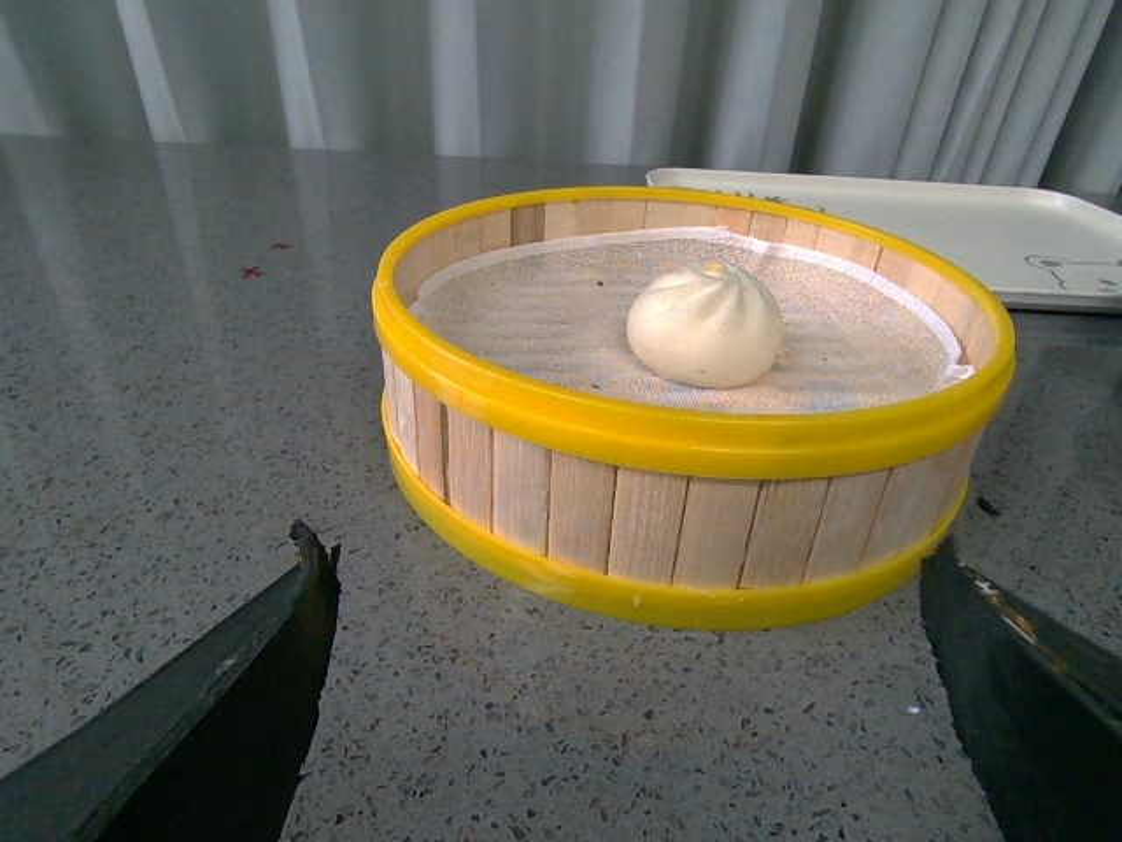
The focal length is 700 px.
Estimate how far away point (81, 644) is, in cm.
18.1
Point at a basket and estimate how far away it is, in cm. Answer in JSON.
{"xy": [656, 516], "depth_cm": 17.7}
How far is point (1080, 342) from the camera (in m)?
0.385
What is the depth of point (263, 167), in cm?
64.4
